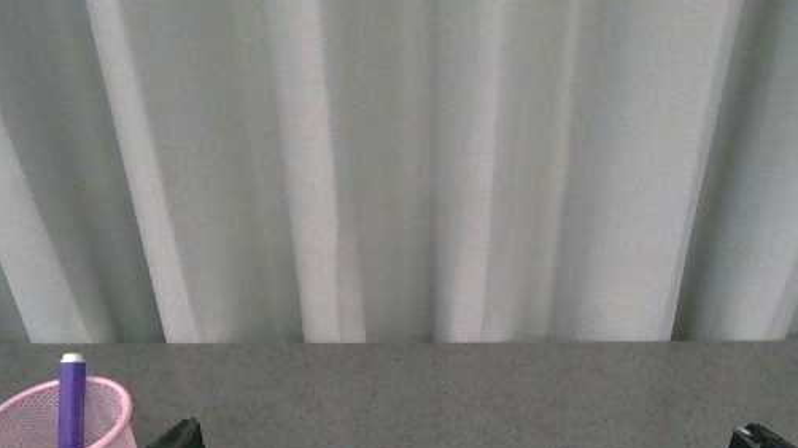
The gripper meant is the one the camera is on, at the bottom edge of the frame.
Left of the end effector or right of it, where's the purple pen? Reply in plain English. Left, I think.
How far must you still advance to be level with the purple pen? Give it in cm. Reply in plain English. Approximately 27.0 centimetres.
